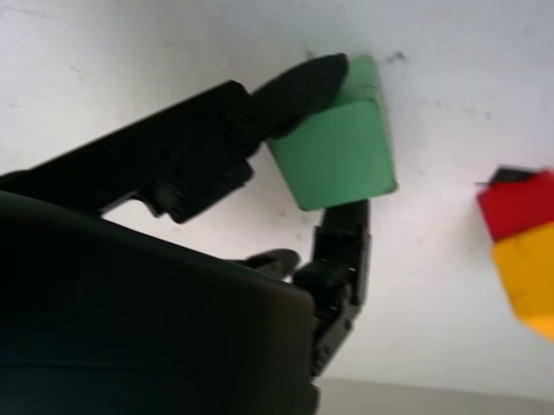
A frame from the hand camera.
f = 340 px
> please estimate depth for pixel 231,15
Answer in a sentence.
The picture puts pixel 231,15 at a depth of 15.6 centimeters.
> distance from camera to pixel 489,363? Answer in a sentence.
Pixel 489,363 lies at roughly 53.3 centimeters from the camera.
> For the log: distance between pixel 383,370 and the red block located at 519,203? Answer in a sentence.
The red block located at 519,203 lies at a distance from pixel 383,370 of about 51.8 centimeters.
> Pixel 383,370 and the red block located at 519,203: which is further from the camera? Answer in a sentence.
Seen from the camera, of pixel 383,370 and the red block located at 519,203 the further one is pixel 383,370.
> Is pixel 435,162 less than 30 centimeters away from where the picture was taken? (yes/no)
Yes.
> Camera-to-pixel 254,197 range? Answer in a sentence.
From the look of it, pixel 254,197 is 26.0 centimeters from the camera.
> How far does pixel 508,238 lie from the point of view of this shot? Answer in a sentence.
The camera's distance to pixel 508,238 comes out to 20.6 centimeters.
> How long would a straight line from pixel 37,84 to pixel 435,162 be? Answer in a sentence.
distance from pixel 37,84 to pixel 435,162 is roughly 24.6 centimeters
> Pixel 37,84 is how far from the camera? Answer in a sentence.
The range from the camera to pixel 37,84 is 19.8 centimeters.
